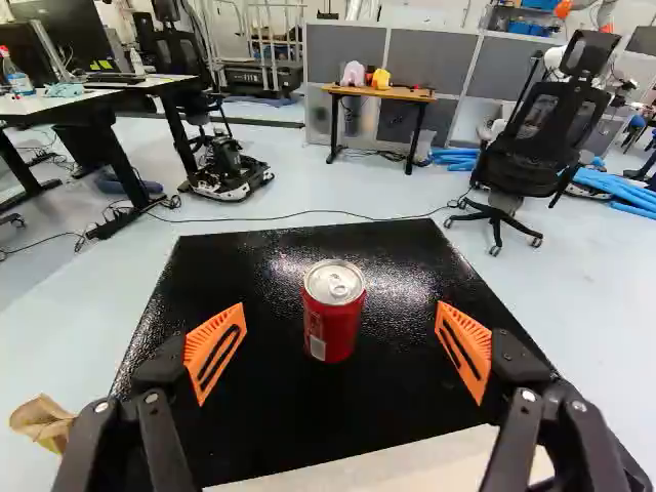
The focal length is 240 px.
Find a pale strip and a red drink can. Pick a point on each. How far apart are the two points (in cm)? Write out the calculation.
Pale strip: at (390, 462), depth ≈ 20.2 cm
Red drink can: at (333, 313), depth ≈ 20.7 cm
Offset in the image plane ≈ 13.3 cm
Depth offset = 20.7 - 20.2 = 0.5 cm
Distance = sqrt(offset in the image plane^2 + depth offset^2) = sqrt(13.3^2 + 0.5^2) = 13.3 cm
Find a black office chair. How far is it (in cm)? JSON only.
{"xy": [543, 134], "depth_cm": 130.8}
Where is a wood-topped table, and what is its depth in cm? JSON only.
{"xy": [384, 92], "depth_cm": 215.5}
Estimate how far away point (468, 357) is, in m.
0.135
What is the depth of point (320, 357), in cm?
25.9
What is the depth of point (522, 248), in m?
1.747
